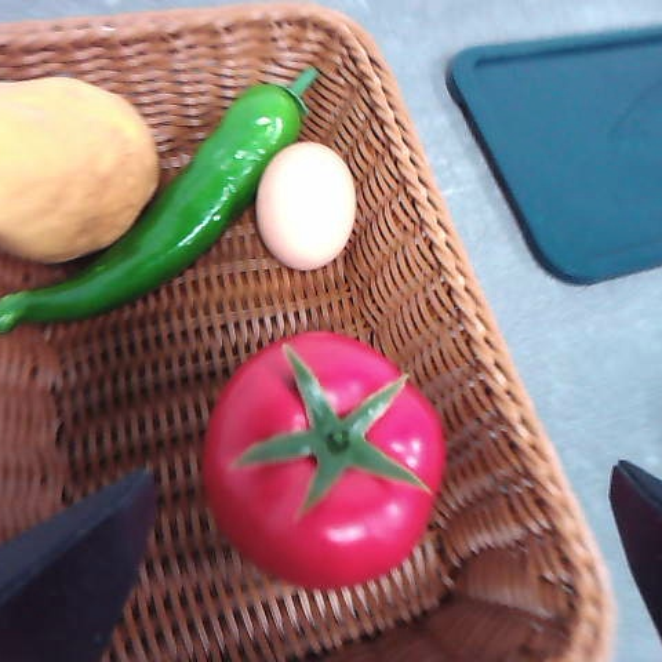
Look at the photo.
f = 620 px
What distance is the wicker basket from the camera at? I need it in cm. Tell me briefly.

24.4 cm.

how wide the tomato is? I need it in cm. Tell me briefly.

Approximately 7.6 cm.

